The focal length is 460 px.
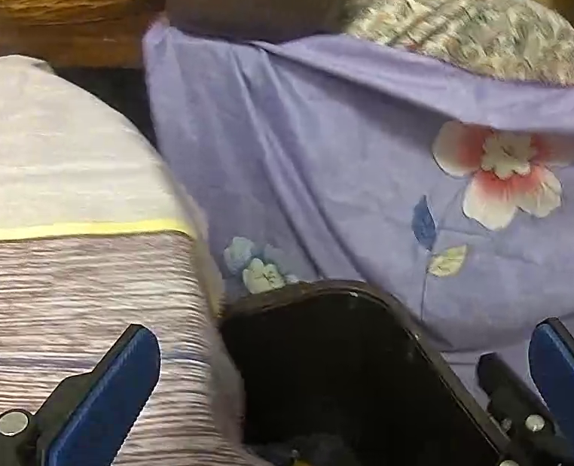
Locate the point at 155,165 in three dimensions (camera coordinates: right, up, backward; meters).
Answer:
(-0.090, 0.044, -0.303)

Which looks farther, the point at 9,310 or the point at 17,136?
the point at 17,136

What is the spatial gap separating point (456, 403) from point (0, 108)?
0.47 meters

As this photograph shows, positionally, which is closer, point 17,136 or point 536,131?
point 17,136

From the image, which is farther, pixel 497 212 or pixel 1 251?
pixel 497 212

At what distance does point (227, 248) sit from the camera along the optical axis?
62.5 centimetres

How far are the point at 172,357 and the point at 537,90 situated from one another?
397 millimetres

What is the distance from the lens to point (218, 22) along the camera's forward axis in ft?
1.61

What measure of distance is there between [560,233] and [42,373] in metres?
0.46

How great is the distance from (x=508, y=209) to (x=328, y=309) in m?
0.22

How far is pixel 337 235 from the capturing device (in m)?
0.55

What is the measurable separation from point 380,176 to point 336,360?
0.706 feet

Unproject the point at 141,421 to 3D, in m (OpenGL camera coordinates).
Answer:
(-0.058, -0.074, -0.164)

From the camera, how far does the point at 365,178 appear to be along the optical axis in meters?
0.52

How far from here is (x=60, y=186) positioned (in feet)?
0.90

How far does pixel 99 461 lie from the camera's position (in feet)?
0.27

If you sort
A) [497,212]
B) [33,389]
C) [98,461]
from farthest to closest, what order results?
[497,212] > [33,389] > [98,461]

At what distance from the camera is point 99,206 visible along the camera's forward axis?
0.859 feet

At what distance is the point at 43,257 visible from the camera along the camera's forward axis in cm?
22.5

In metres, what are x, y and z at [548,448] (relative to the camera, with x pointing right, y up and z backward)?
(0.084, -0.075, -0.124)

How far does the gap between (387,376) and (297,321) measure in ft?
0.37

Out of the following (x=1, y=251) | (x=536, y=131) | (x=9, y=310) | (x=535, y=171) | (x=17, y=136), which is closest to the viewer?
(x=9, y=310)

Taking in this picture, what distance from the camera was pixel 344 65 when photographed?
471 mm
